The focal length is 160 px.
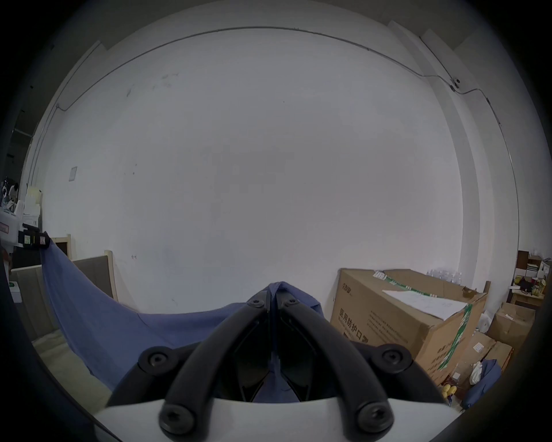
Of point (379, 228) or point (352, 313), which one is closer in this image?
point (352, 313)

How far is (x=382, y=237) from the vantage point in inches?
32.55

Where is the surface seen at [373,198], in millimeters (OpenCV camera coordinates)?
(556, -135, 828)

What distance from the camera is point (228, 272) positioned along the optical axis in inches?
31.54

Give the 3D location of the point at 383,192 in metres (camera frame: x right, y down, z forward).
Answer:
(0.640, -0.172, 0.829)

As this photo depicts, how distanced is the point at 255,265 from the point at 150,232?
66.6 cm

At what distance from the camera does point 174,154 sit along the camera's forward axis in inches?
31.64

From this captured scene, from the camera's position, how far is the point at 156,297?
0.780 meters

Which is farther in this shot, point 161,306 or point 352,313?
point 161,306

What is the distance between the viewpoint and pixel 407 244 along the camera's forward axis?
83.1cm

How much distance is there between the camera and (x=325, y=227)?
0.819 metres

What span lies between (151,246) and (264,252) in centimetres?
68.8

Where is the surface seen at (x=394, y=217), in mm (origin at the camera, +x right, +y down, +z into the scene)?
(725, -22, 829)

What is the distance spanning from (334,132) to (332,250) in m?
0.675

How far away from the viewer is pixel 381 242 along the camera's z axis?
2.712 ft

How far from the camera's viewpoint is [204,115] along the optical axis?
0.815 metres

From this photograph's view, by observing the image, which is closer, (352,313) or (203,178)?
(352,313)

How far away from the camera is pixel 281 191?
2.679 feet

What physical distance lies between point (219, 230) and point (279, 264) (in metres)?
0.351

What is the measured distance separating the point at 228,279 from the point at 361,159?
1008mm

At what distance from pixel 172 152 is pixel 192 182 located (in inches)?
10.56
